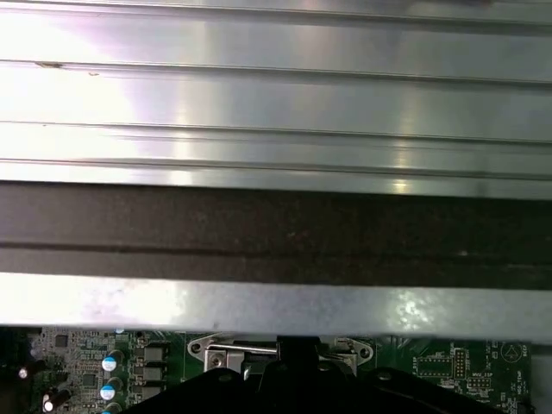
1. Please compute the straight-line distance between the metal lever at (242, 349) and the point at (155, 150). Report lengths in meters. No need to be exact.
0.14 m.
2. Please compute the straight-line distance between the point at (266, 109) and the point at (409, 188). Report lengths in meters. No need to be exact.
0.11 m.
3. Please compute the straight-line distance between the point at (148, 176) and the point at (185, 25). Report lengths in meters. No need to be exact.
0.10 m.
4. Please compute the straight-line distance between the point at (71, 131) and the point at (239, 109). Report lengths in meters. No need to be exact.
0.11 m.
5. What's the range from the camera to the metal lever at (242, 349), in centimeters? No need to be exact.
18 cm.
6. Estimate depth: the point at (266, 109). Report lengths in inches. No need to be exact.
9 in.
